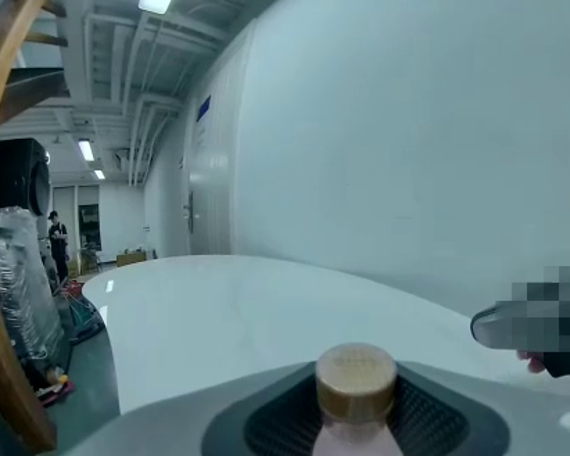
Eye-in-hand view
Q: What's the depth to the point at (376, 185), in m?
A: 0.466 meters
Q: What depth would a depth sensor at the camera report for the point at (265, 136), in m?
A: 0.839 meters
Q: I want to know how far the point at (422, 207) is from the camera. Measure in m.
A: 0.378 meters
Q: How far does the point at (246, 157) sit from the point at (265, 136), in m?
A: 0.157 meters
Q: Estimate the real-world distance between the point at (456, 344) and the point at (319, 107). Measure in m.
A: 0.692 meters
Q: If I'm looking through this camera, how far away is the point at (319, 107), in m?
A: 0.614 meters
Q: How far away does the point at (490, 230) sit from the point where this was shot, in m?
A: 0.267 meters
